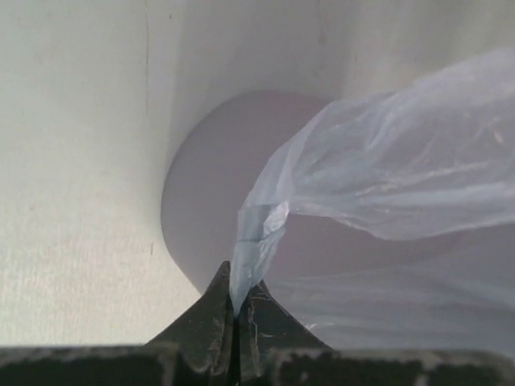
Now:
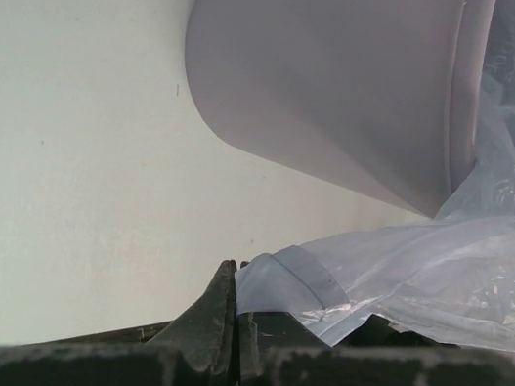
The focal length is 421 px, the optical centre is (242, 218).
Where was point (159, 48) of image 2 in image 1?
[131, 213]
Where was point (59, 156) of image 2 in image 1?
[14, 342]
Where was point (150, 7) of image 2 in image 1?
[120, 176]
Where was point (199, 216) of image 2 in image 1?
hidden
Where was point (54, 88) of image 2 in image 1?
[6, 281]
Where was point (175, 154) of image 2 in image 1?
[148, 308]
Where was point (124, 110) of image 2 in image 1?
[89, 282]
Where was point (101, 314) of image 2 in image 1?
out of view
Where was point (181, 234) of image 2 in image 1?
hidden
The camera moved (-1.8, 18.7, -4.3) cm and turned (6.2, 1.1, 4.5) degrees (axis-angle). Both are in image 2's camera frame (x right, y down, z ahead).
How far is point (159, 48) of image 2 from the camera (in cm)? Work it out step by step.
Match in image 1: (131, 213)
Lens distortion: small
Without the rotation = (131, 213) rotated by (-6.2, -1.1, -4.5) degrees = (123, 268)
Parallax in y = 268 - 48 = 220 px
Pixels from centre = 268 - 218 = 50 px
Depth = (focal length * move down - pixels from centre * move ahead) / parallax = (421 * 18.7 - 50 * (-4.3)) / 220 = (7872.7 - (-215)) / 220 = 8087.7 / 220 = 36.8 cm
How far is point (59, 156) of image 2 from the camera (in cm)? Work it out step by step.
Match in image 1: (14, 342)
Lens distortion: small
Without the rotation = (14, 342) rotated by (-6.2, -1.1, -4.5) degrees = (6, 414)
Parallax in y = 414 - 156 = 258 px
Pixels from centre = 414 - 218 = 196 px
Depth = (focal length * move down - pixels from centre * move ahead) / parallax = (421 * 18.7 - 196 * (-4.3)) / 258 = (7872.7 - (-842.8)) / 258 = 8715.5 / 258 = 33.8 cm
